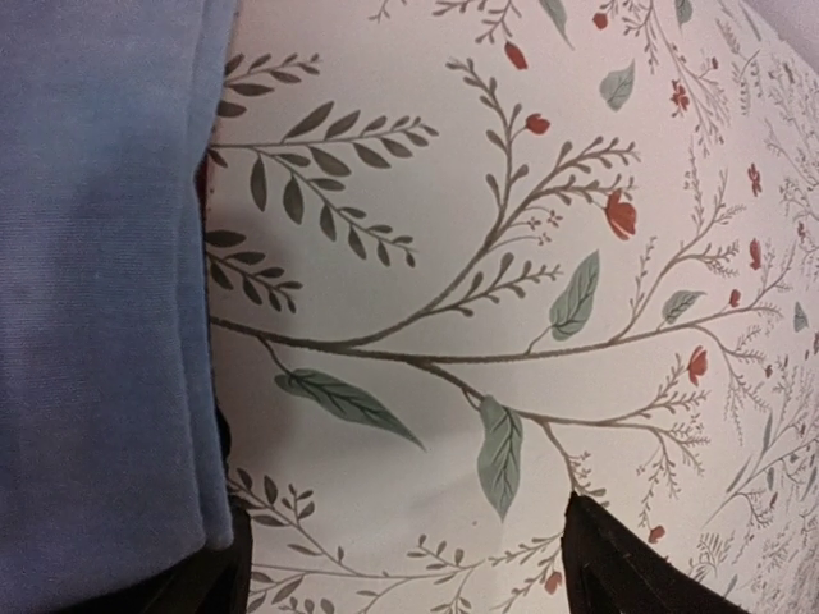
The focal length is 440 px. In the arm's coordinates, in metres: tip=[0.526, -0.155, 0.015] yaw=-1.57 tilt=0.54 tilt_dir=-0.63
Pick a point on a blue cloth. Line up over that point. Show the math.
Blue cloth: at (111, 476)
Spot straight below the gripper: (387, 495)
Error right in the image ≈ -0.061 m
Error up in the image ≈ 0.020 m
Image right, in the arm's axes = (cos(yaw), sin(yaw)) = (cos(-1.57), sin(-1.57)) = (0.001, -1.000)
Image up, in the arm's axes = (-sin(yaw), cos(yaw)) = (1.000, 0.001)
Move = error right × image right + error up × image up = -0.061 × (0.001, -1.000) + 0.020 × (1.000, 0.001) = (0.020, 0.061) m
Goal = tip + move = (0.526, -0.155) + (0.020, 0.061) = (0.546, -0.094) m
Distance to move = √(0.020² + 0.061²) = 0.064 m
Already lined up (within 0.02 m)? 0.064 ≥ 0.02, so no
